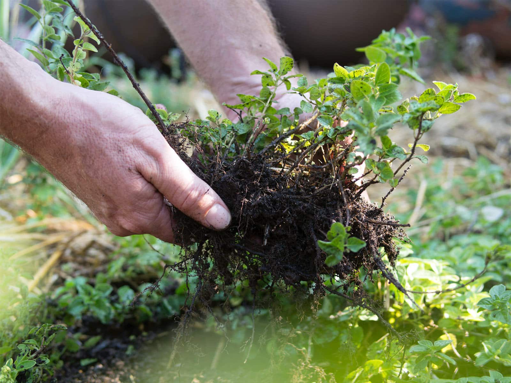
The estimated depth of the plant stem located at <260, 122> from the camera is 44.4 cm.
The 3D distance between the thin twig located at <457, 287> and the plant stem located at <260, 122> comes to 19.9 cm.
Seen from the camera, of the exposed root and the thin twig located at <457, 287> the further one is the exposed root.
In camera coordinates, the spot at <308, 192> has a depth of 39.8 cm.
The 3D distance between the spot at <288, 250> and the spot at <308, 192> comes to 4.4 cm.
From the look of it, the spot at <228, 45> is 53.1 cm from the camera.
